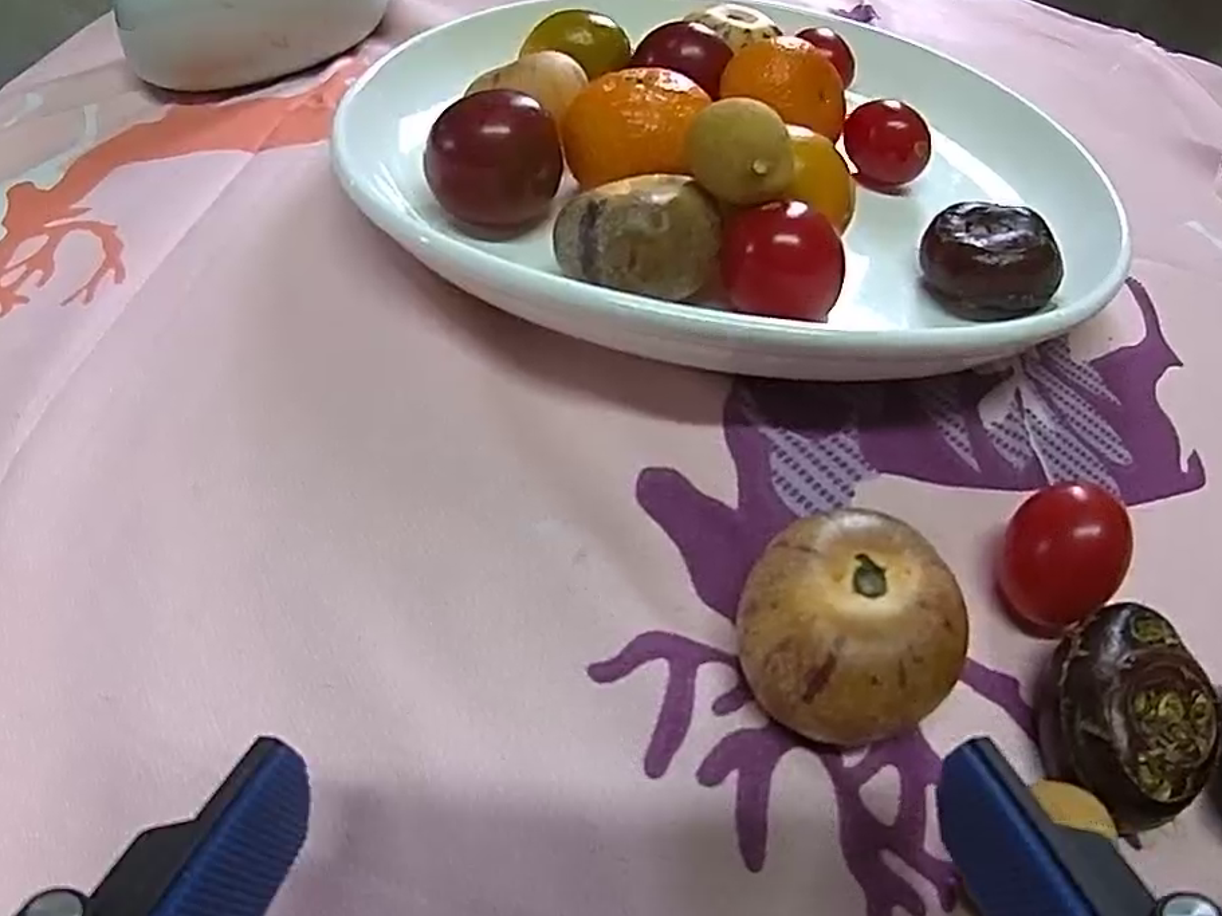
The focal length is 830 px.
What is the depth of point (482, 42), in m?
0.281
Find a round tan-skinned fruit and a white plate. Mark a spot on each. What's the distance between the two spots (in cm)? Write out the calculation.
Round tan-skinned fruit: pixel (855, 621), depth: about 12.5 cm
White plate: pixel (995, 149), depth: about 27.0 cm
Gap in the image plane: about 18.9 cm
Depth gap = 27.0 - 12.5 = 14.5 cm
Straight-line distance = sqrt(gap in the image plane^2 + depth gap^2) = sqrt(18.9^2 + 14.5^2) = 23.8 cm
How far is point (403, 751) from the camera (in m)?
0.136
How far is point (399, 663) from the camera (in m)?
0.146
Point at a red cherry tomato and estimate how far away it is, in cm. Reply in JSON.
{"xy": [1071, 537], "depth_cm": 14.3}
